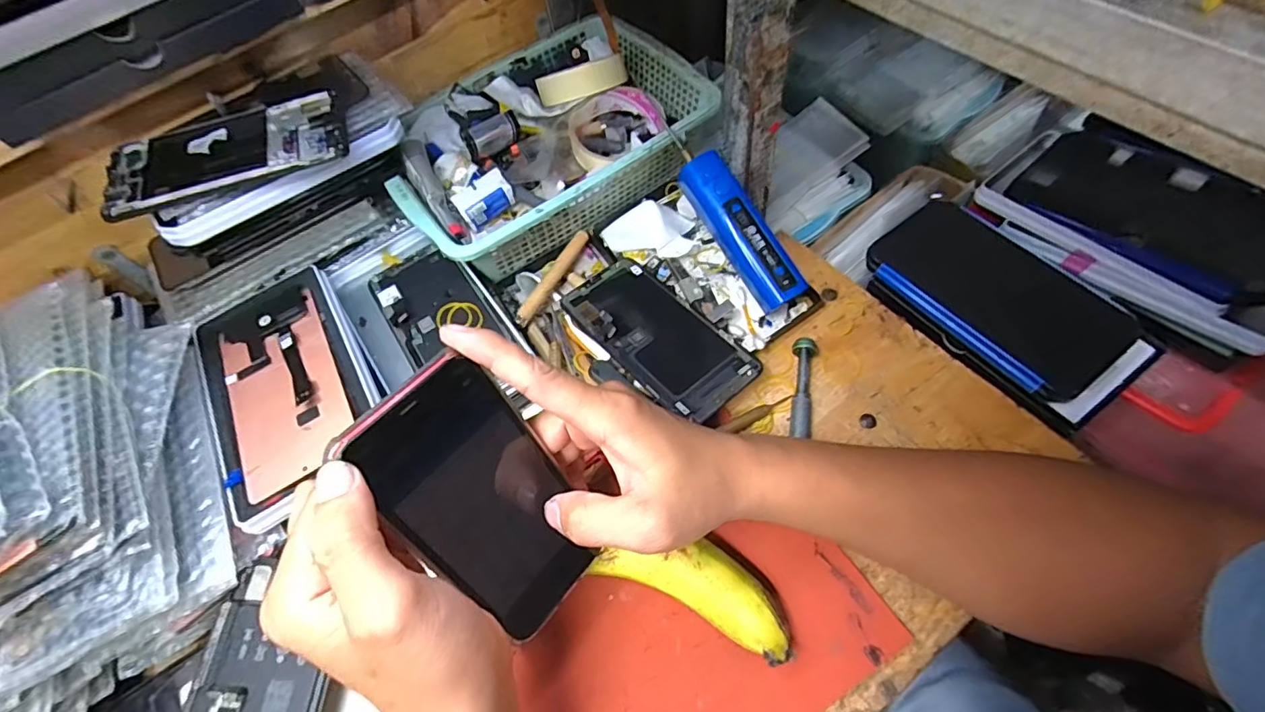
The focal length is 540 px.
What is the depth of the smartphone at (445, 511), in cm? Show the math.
Edges: (389, 395), (568, 592)
True size parallel to the image plane ≈ 13.2 cm
Size in pixels = sqrt((568 - 389)^2 + (592 - 395)^2) = 266 px
Distance from the camera = focal length * true size / size in pixels = 540 * 13.2 / 266 = 26.8 cm
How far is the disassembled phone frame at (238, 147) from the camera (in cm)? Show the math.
Edges: (103, 190), (345, 122)
True size parallel to the image plane ≈ 17.0 cm
Size in pixels = sqrt((345 - 103)^2 + (190 - 122)^2) = 251 px
Distance from the camera = focal length * true size / size in pixels = 540 * 17.0 / 251 = 36.6 cm
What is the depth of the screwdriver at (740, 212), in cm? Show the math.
Edges: (674, 133), (790, 303)
True size parallel to the image plane ≈ 16.0 cm
Size in pixels = sqrt((790 - 674)^2 + (303 - 133)^2) = 206 px
Distance from the camera = focal length * true size / size in pixels = 540 * 16.0 / 206 = 41.9 cm
